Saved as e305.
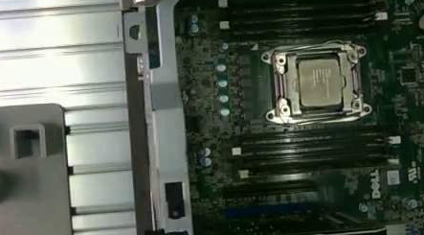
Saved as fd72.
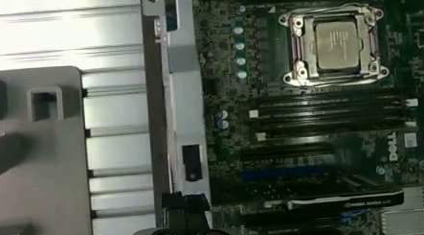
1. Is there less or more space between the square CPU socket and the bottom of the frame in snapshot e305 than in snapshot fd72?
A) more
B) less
B) less
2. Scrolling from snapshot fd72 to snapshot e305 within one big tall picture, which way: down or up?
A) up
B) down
A) up
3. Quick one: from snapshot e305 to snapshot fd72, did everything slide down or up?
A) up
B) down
A) up
